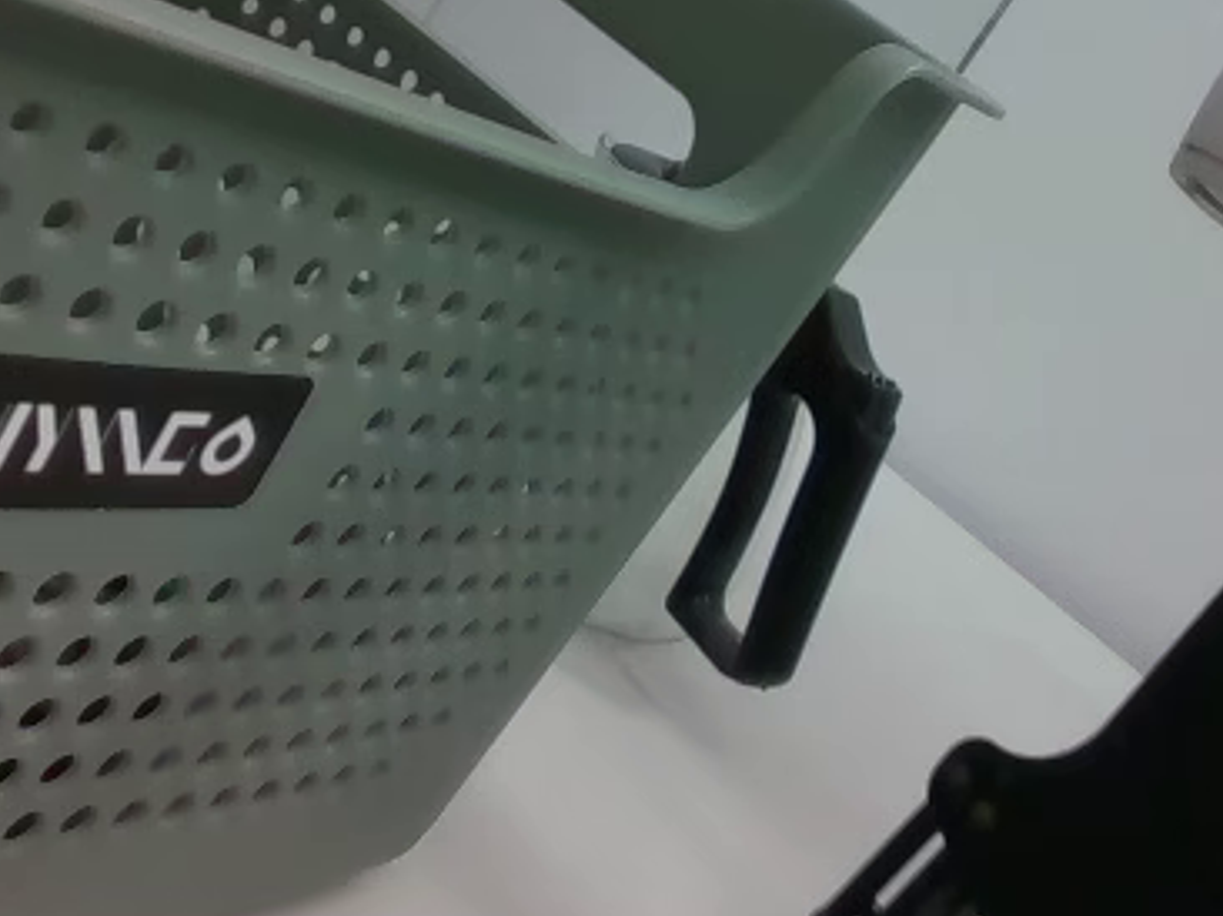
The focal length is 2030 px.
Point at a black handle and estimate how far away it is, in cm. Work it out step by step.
Pixel: (830, 376)
Opposite edges: (718, 665), (860, 323)
Size in the image = √((860 - 718)² + (665 - 323)²) = 370 px
Actual size ≈ 10.1 cm
Depth = focal length × actual size / size in the image = 2030 × 10.1 / 370 = 55.4 cm
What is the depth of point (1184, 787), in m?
0.361
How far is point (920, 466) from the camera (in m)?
0.984
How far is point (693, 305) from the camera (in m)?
0.339
